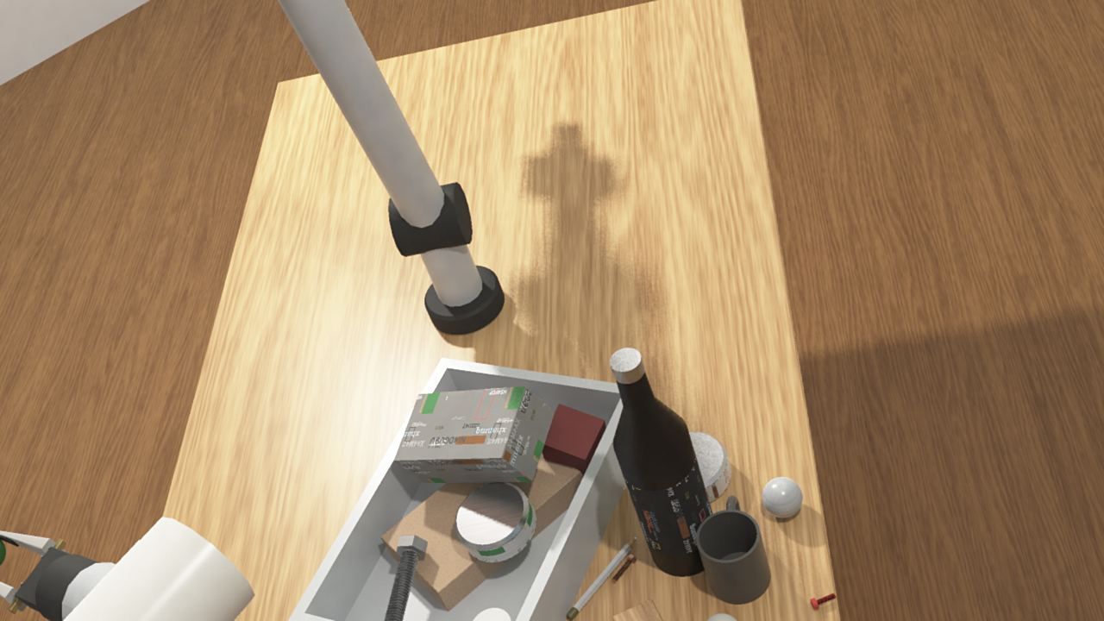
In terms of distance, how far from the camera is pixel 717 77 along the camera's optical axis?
6.789 ft

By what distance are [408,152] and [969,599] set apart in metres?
1.210

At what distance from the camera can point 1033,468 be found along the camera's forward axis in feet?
7.669

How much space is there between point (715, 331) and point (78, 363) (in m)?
1.994

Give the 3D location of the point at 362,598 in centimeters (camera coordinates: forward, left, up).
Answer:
(154.4, 21.2, -32.2)

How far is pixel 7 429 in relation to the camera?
310.3 cm

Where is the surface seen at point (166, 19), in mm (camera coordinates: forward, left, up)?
(4309, 1207, 910)

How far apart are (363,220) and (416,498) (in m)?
0.559

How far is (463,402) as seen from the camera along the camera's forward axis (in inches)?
60.44

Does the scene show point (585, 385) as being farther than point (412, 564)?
Yes

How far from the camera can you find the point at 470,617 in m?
1.488

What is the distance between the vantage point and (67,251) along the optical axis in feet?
11.620

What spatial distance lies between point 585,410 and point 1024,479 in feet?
3.450

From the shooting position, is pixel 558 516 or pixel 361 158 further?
pixel 361 158

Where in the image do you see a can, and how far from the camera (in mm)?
[495, 522], 1474 mm

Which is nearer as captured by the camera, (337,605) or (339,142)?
(337,605)

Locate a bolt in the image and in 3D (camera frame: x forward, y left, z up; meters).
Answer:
[822,600], at (1.387, -0.272, -0.292)

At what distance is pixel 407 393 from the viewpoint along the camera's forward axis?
1761mm

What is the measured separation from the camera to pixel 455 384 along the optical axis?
1686mm
